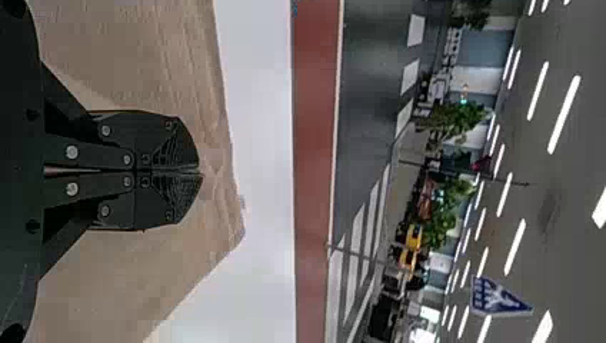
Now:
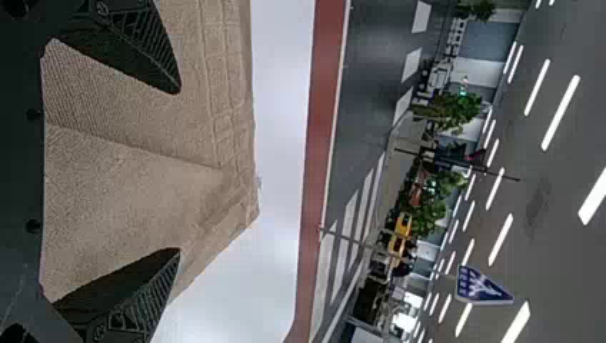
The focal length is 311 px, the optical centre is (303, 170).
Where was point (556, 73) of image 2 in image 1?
[555, 76]
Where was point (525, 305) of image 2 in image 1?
[546, 315]
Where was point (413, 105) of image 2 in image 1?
[415, 116]
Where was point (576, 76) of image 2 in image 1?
[577, 76]
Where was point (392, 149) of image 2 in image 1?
[396, 161]
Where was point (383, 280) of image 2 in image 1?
[397, 296]
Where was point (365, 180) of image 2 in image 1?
[371, 194]
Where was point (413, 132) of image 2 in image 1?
[417, 143]
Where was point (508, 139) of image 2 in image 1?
[513, 144]
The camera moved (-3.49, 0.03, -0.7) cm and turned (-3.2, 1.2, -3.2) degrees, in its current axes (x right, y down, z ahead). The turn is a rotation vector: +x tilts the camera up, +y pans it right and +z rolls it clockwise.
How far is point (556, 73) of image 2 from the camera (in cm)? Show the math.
In image 1: (555, 76)
Lens distortion: small
Without the rotation = (555, 76) rotated by (3.2, -1.2, 3.2) degrees = (554, 73)
Disparity in x = 554 - 556 = -2 px, too small to triangulate
Estimated depth ≈ 596.2 cm
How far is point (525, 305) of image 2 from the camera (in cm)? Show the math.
In image 1: (546, 315)
Lens distortion: small
Without the rotation = (546, 315) rotated by (3.2, -1.2, 3.2) degrees = (522, 305)
Disparity in x = 522 - 525 = -3 px, too small to triangulate
Estimated depth ≈ 421.1 cm
